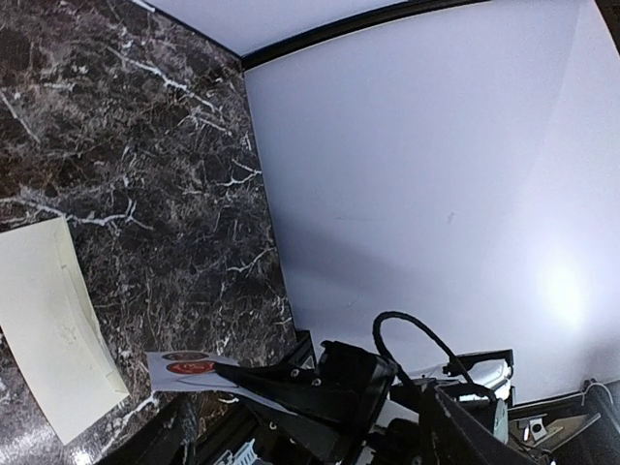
**Let me know the depth of the spot at pixel (68, 343). Measure in mm. Number only.**
273

**need distance the spot at pixel (159, 126) to the spot at pixel (210, 376)
Measure in mm. Number only.**
425

**distance from camera to the spot at pixel (159, 126) in mm? Number only.**
461

